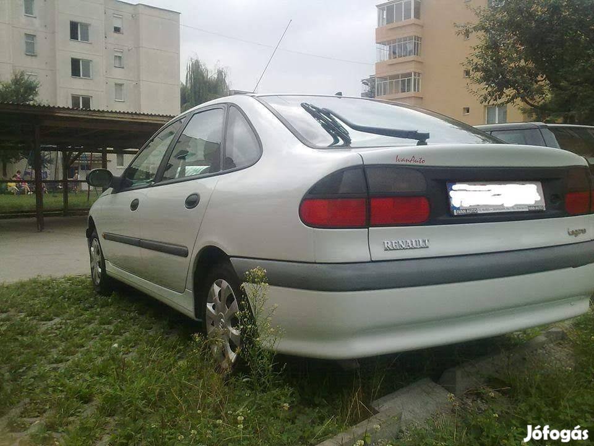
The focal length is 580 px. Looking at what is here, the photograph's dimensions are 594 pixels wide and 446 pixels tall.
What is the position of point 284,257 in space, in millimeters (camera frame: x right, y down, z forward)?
(-53, 152, 2582)

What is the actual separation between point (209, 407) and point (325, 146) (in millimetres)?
1296

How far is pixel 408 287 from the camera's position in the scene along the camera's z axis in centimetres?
244

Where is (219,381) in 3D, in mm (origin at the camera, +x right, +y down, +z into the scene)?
(-359, 734, 2697)

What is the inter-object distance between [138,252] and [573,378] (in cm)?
298

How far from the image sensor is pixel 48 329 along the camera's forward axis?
14.1 ft

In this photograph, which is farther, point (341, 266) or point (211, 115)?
point (211, 115)

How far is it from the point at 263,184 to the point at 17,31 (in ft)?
135

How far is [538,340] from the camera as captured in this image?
330 centimetres

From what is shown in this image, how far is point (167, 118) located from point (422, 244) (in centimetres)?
1276

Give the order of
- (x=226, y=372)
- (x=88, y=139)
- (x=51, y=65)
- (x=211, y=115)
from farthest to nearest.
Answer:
(x=51, y=65), (x=88, y=139), (x=211, y=115), (x=226, y=372)

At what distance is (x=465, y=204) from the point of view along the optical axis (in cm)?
267

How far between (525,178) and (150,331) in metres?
2.76

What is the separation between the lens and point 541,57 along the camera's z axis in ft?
51.8

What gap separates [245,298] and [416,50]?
1615 inches

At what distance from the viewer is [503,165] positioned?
2.77 m

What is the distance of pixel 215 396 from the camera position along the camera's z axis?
2596 millimetres

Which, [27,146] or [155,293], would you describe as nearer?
[155,293]

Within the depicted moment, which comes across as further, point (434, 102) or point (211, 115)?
point (434, 102)

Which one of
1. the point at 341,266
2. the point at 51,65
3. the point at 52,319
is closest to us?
the point at 341,266

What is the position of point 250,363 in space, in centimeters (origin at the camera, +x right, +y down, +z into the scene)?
(-21, 65, 270)

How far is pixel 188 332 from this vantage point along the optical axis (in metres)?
4.14

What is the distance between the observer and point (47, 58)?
39.1 metres
